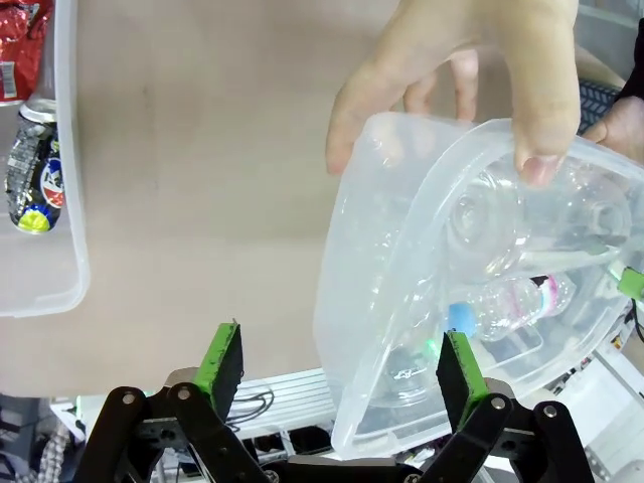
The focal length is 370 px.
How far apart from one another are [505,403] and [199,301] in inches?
15.56

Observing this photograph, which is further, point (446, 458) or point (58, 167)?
point (58, 167)

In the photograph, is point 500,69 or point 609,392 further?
point 609,392

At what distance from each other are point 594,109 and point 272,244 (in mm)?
471

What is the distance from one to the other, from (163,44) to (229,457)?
313mm

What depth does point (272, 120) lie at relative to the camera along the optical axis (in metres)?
0.337

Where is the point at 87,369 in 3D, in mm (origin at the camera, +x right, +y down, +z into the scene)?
(-334, 175, 423)

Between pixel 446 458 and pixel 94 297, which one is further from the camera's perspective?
pixel 94 297

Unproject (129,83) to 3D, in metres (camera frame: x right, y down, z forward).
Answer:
(-0.169, -0.144, 0.267)

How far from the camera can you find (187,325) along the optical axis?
0.441 metres

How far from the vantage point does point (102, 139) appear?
0.285 m

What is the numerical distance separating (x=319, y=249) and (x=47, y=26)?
0.386 meters

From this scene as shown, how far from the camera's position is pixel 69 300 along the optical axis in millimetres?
253

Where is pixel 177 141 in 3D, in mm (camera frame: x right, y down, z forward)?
(-136, -99, 315)

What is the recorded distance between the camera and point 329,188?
405 mm

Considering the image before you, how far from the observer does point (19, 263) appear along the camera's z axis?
308 millimetres

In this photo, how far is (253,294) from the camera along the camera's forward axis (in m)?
0.452

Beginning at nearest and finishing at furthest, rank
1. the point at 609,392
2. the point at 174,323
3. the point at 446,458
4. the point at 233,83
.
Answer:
the point at 446,458
the point at 233,83
the point at 174,323
the point at 609,392

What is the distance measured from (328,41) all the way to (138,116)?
0.190 meters

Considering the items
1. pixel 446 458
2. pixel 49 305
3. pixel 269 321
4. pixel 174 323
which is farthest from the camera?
pixel 269 321

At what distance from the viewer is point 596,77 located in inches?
17.74

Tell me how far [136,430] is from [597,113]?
567 millimetres

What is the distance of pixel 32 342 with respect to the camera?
36.5 centimetres
